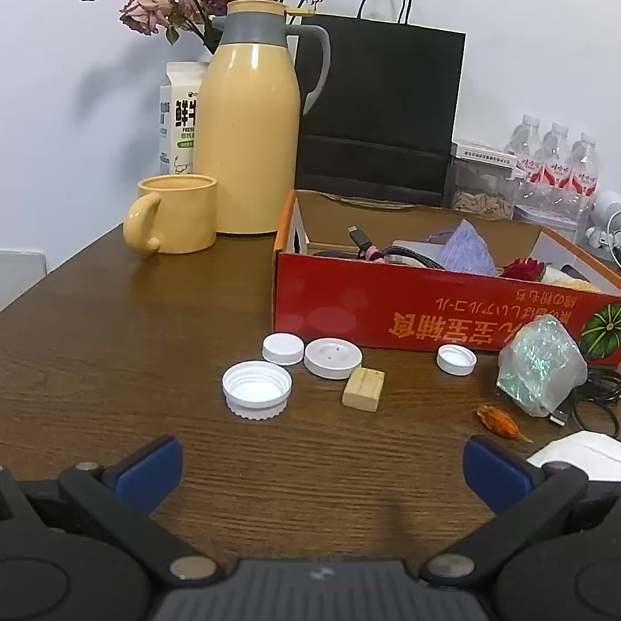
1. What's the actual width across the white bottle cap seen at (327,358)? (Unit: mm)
39 mm
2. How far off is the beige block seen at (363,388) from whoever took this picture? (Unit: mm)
272 mm
